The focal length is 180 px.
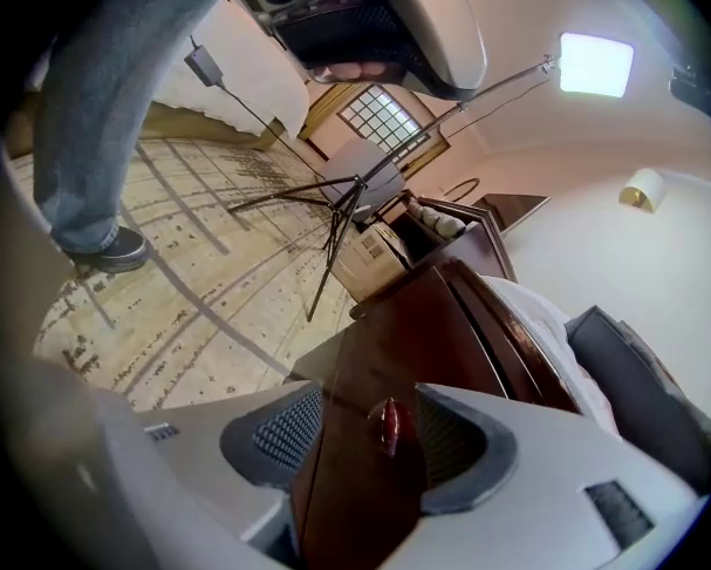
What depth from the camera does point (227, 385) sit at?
0.292m

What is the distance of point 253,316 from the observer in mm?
441

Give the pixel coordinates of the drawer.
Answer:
(374, 339)

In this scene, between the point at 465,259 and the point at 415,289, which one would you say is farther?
the point at 465,259

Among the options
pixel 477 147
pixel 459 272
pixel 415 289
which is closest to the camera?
pixel 459 272

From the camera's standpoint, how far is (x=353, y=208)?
1.848 ft

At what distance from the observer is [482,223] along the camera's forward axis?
20.81 inches

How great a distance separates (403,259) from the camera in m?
0.798

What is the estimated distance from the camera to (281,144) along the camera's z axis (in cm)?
169.2

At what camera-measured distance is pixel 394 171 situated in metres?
1.478

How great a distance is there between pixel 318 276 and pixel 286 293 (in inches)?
9.14

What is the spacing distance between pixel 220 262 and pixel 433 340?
56.4cm

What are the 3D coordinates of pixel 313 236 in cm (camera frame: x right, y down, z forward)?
(-24.3, -27.9, 99.0)

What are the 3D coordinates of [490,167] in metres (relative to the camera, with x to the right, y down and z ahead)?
(2.060, -1.863, 2.045)

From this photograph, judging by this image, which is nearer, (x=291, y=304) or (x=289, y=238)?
(x=291, y=304)

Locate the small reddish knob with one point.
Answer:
(391, 425)

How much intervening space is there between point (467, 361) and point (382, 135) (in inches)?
169.75

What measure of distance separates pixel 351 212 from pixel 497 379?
575mm

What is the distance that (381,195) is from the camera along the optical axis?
1.670 metres
